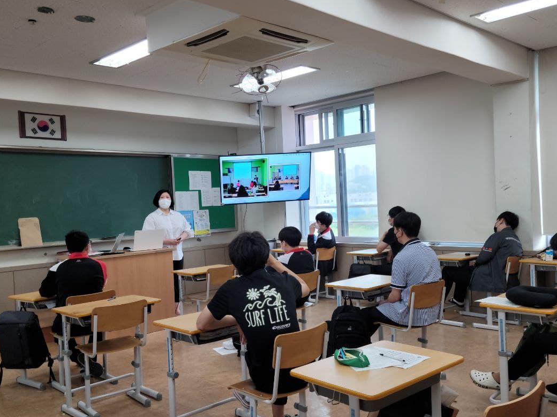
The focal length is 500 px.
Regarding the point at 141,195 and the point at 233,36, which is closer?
the point at 233,36

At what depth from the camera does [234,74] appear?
621cm

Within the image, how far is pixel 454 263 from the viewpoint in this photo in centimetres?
593

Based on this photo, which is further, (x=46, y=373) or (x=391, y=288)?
(x=46, y=373)

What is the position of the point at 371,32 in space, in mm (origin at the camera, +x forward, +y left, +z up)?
(3894, -722, 1362)

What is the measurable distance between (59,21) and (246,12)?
188 cm

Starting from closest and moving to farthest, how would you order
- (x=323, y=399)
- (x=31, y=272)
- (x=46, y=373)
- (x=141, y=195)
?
(x=323, y=399) → (x=46, y=373) → (x=31, y=272) → (x=141, y=195)

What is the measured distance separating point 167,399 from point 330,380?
2.21 meters

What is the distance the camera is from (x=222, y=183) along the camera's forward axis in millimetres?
7600

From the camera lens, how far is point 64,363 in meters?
3.66

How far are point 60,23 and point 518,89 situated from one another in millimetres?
4775

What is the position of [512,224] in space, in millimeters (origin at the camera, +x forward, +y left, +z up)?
(5691, -2663, -186)

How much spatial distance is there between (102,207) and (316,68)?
354 centimetres

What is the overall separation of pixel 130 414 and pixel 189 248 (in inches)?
185

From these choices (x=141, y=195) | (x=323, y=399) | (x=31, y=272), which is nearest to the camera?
(x=323, y=399)

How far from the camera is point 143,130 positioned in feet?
25.2

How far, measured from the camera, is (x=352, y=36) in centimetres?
397

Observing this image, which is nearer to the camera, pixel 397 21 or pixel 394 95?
pixel 397 21

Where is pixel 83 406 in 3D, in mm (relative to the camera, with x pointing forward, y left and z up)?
(3537, 1359, -1383)

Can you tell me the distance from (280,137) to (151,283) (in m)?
3.61

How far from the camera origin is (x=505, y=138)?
5.82m

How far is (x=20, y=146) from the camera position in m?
6.30

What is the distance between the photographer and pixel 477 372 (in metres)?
3.49
